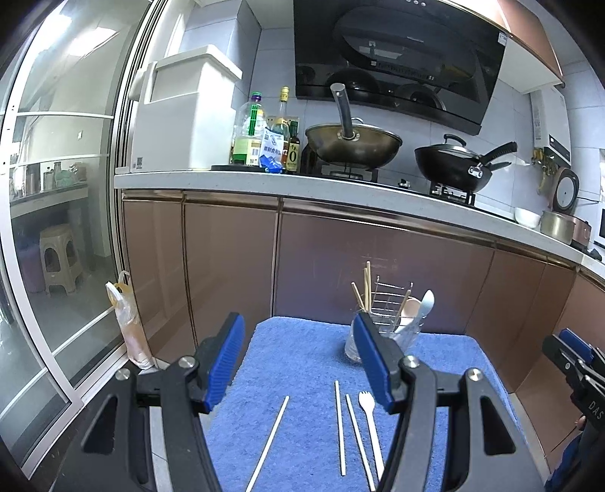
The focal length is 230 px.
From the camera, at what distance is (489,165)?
52.5 centimetres

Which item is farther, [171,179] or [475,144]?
[475,144]

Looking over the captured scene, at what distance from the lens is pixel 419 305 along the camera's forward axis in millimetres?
399

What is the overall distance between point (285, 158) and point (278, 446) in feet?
2.66

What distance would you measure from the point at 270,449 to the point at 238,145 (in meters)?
0.75

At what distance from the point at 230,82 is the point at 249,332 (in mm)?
763

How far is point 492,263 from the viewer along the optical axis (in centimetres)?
45.1

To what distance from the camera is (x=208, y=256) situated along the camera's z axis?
55.6cm

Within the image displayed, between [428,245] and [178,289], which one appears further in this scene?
[178,289]

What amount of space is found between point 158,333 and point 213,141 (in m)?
0.67

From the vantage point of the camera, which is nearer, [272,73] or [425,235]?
[425,235]

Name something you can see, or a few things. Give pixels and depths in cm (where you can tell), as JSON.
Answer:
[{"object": "blue towel", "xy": [303, 363], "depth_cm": 42.0}, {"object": "white fork", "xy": [371, 424], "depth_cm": 28.5}, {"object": "glass sliding door", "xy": [57, 227]}, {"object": "clear utensil holder", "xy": [388, 332]}, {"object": "plastic bag", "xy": [127, 322], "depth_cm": 67.8}]

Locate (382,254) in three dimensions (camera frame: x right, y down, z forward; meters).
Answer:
(0.183, 0.000, 0.491)

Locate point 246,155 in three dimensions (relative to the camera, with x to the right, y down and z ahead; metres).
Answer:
(-0.161, -0.300, 0.644)

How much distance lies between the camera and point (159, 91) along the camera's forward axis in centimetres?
44.6

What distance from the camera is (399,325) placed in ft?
1.29

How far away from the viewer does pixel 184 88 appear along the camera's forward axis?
438 mm

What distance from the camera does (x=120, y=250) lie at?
73.8 cm
